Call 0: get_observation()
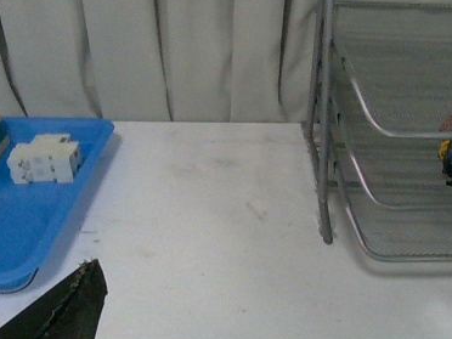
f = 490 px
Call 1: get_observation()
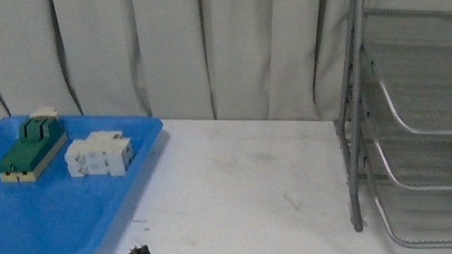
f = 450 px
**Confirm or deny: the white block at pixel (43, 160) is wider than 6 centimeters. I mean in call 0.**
Yes.

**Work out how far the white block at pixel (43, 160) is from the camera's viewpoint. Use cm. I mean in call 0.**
58.5 centimeters.

